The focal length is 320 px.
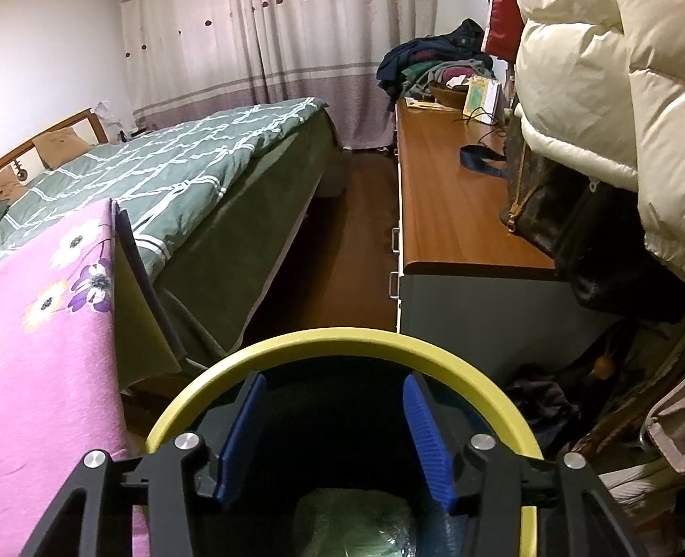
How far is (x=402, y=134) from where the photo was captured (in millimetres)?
1050

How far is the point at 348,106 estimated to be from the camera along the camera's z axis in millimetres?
2416

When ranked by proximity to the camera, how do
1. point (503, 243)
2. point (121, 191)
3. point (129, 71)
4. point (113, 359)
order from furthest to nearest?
1. point (129, 71)
2. point (121, 191)
3. point (503, 243)
4. point (113, 359)

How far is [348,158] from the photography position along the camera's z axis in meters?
2.558

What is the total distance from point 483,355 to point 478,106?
1132 millimetres

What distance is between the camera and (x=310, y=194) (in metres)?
1.460

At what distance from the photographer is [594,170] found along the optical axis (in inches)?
7.48

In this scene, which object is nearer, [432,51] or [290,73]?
[432,51]

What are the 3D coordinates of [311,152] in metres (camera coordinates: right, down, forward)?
(-0.147, -0.621, 1.505)

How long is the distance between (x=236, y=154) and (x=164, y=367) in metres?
0.728

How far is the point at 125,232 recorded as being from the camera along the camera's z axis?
366 millimetres

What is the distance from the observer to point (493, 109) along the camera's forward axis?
1.101 meters

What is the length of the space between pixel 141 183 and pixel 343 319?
0.923m

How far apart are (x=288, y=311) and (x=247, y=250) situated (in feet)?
1.442

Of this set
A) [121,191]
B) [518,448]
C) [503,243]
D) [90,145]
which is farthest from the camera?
[90,145]

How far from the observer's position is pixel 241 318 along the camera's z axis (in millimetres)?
845

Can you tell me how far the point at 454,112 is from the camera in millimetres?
1335

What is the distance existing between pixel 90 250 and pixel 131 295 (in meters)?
0.191

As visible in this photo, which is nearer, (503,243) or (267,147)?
(503,243)

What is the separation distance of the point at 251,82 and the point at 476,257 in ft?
9.049

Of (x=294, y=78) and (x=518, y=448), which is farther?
(x=294, y=78)

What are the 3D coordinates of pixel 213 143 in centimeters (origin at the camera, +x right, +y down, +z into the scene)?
(-53.4, -57.5, 119.7)

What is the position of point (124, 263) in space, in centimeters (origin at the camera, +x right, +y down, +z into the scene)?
(-30.8, -2.6, 38.3)
